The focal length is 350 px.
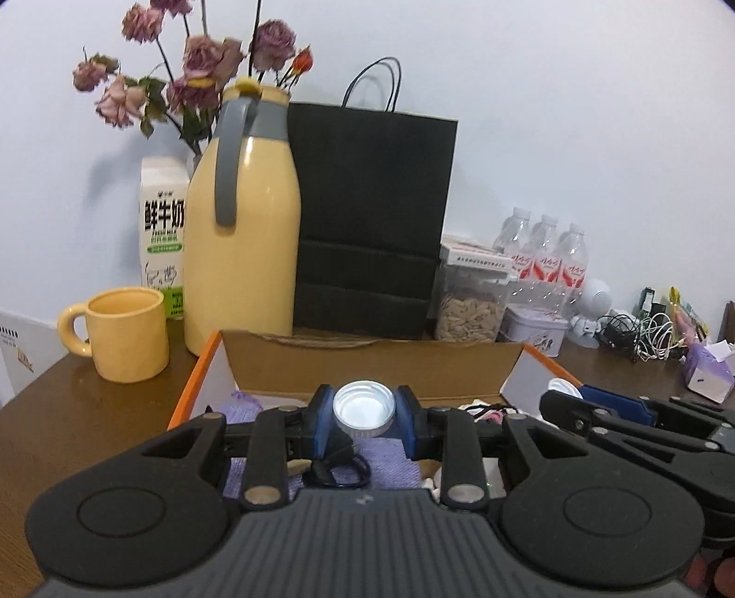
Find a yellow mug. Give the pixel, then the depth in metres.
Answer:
[121,334], 0.276 metres

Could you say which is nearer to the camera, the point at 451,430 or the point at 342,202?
the point at 451,430

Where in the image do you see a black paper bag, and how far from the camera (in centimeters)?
(372,220), 47.2 centimeters

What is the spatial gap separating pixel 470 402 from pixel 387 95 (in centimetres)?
48.8

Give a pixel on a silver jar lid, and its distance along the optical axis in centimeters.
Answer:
(364, 409), 13.2 centimeters

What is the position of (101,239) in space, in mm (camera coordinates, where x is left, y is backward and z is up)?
(558, -565, 129)

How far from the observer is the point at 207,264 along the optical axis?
13.08 inches

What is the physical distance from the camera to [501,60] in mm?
489

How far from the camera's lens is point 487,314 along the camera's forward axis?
1.620ft

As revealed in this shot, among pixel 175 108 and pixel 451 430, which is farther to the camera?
pixel 175 108

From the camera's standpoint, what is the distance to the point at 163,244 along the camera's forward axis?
1.352 feet

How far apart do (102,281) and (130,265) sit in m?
0.10

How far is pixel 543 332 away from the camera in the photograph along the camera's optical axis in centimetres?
50.1

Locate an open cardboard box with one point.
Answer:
[368,365]

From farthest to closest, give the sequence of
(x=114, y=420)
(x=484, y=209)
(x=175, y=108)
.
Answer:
(x=484, y=209), (x=175, y=108), (x=114, y=420)

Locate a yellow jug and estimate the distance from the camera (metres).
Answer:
[244, 229], 0.328 metres

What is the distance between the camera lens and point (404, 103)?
519mm

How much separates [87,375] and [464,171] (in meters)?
0.63

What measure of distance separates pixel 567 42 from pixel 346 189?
1.853ft

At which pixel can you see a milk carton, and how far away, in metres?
(163, 229), 0.406 metres

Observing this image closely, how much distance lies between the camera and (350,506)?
56 mm

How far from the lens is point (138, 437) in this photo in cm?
22.8

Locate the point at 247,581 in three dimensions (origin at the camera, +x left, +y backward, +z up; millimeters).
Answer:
(17, -36, -41)
